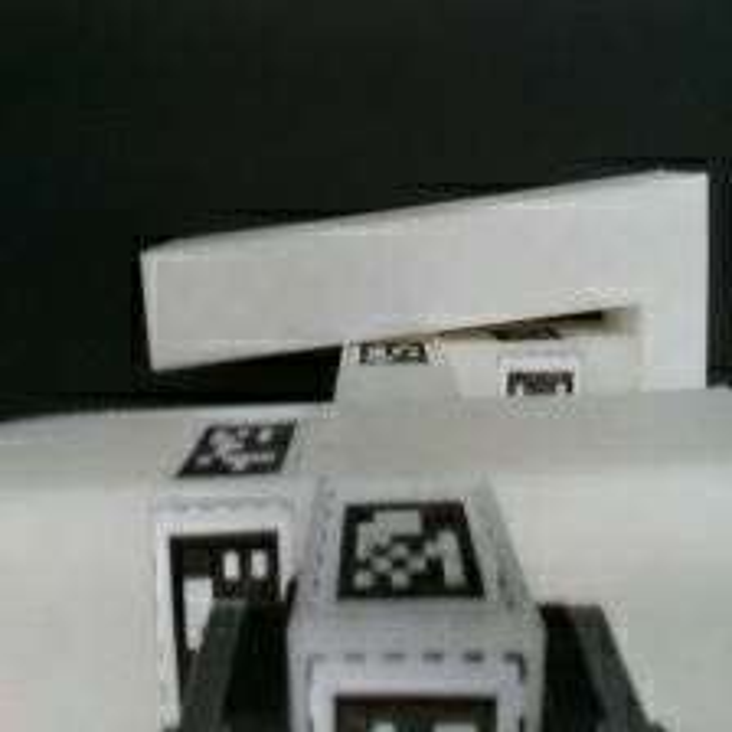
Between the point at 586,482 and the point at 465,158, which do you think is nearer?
the point at 586,482

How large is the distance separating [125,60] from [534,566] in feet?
0.536

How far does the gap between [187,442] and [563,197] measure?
117 mm

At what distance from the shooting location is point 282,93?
0.589ft

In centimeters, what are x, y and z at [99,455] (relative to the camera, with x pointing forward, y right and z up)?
(10.9, -5.7, -1.1)

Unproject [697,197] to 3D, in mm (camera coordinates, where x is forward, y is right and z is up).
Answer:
(159, 100, 28)

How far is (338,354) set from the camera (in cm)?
19.0

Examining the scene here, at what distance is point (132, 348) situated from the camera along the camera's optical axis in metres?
0.192

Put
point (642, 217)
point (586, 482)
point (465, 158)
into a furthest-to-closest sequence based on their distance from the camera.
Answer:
point (465, 158) → point (642, 217) → point (586, 482)

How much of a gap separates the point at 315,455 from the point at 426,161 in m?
0.102

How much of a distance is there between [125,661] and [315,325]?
0.082 metres

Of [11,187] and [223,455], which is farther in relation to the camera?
[11,187]

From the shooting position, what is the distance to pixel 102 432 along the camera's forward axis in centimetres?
11.9

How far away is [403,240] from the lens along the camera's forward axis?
6.42 inches

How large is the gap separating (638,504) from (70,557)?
0.108 meters

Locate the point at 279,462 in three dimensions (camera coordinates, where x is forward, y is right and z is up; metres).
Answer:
(0.104, -0.018, -0.012)

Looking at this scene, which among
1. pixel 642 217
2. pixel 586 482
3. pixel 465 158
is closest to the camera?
pixel 586 482

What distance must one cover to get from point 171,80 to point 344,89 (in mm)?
60

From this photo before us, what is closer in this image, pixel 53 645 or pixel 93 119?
pixel 53 645

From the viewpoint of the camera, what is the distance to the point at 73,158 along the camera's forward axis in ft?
0.605

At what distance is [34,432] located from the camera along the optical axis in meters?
0.119

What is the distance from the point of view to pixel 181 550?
9.9cm

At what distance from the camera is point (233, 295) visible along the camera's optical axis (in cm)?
16.7
